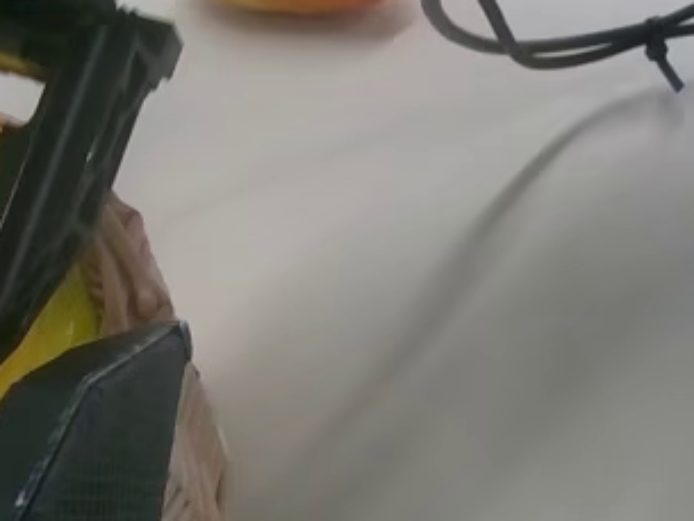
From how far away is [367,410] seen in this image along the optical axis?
29.8cm

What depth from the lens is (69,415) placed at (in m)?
0.072

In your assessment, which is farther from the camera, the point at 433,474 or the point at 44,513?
the point at 433,474

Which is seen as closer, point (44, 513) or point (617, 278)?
point (44, 513)

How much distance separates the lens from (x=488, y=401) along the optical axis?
296 mm

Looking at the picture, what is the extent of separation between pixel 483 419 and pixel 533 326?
4.3cm

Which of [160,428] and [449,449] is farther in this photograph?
[449,449]

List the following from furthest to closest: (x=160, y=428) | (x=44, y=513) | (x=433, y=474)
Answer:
(x=433, y=474)
(x=160, y=428)
(x=44, y=513)

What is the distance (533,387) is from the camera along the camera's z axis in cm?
29.7

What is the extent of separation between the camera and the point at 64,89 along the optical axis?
0.537ft

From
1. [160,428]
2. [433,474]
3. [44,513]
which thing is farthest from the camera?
[433,474]

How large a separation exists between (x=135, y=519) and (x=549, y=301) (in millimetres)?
255

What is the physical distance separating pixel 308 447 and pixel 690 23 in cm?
26.8

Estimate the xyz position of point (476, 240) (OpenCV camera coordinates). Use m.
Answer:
(0.050, -0.008, 0.344)

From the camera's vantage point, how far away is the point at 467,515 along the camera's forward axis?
0.880 feet

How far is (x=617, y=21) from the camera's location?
1.380 ft

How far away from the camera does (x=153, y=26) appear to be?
6.80 inches

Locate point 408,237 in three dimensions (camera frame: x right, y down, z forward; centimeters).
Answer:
(2.4, -0.9, 34.9)

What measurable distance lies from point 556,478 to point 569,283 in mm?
81

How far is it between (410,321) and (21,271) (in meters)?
0.175

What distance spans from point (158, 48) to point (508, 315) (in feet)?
0.593

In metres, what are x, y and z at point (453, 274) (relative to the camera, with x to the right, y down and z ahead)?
(0.040, 0.005, 0.334)

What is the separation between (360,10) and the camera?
17.75 inches
